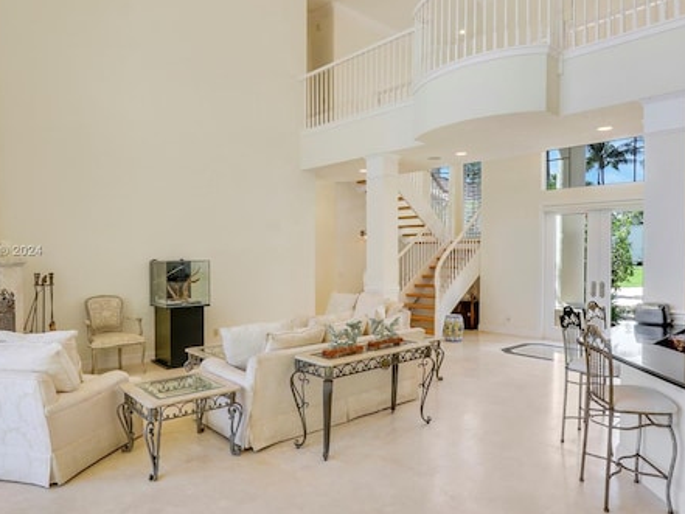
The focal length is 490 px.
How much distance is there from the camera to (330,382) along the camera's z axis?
3.75 m

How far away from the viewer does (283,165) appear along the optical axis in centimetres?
821

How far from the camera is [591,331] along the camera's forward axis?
3.17 m

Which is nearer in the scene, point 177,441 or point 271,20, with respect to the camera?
point 177,441

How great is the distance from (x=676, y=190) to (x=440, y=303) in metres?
4.89

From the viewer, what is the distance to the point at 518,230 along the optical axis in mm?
9136

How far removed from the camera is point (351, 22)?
32.4ft

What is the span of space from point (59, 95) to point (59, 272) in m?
2.13

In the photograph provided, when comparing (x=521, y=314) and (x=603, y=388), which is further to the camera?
(x=521, y=314)

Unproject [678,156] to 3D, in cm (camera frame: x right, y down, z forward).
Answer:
(300, -90, 439)

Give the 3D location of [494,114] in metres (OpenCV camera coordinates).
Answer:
(1.58, -1.48, 5.08)

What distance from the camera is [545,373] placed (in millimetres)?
6362

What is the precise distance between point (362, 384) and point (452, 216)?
7585 mm

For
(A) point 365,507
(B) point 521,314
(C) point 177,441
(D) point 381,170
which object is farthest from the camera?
(B) point 521,314

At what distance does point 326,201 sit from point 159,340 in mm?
4783

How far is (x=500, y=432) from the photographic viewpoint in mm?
4341

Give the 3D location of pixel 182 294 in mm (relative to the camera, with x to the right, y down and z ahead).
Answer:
(-2210, 514, 6773)

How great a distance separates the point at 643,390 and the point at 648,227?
1.93 m

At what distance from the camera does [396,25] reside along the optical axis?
10.4 m

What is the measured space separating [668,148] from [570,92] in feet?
3.59

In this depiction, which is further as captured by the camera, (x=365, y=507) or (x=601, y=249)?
(x=601, y=249)

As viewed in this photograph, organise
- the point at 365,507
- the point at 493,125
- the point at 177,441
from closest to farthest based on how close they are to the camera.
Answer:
the point at 365,507 < the point at 177,441 < the point at 493,125

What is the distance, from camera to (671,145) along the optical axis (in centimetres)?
442
